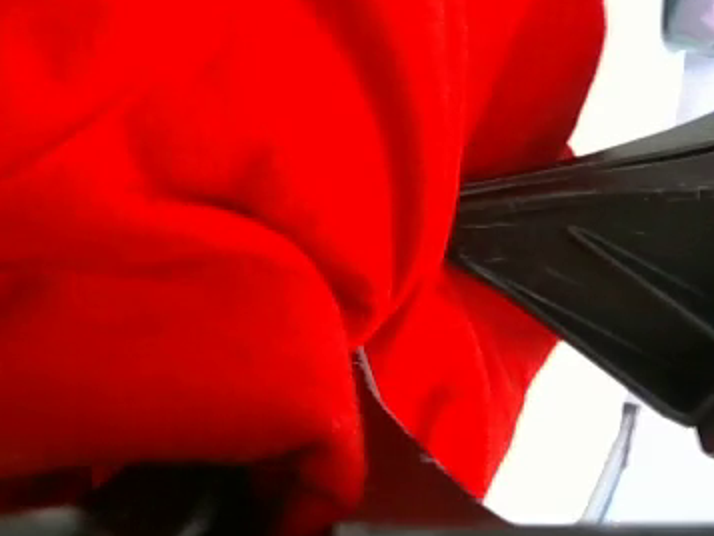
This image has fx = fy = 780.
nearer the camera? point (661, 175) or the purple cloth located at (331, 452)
no purple cloth visible

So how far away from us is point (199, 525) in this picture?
7.7 cm

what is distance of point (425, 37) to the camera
12.5 cm

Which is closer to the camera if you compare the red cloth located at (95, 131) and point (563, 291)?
the red cloth located at (95, 131)

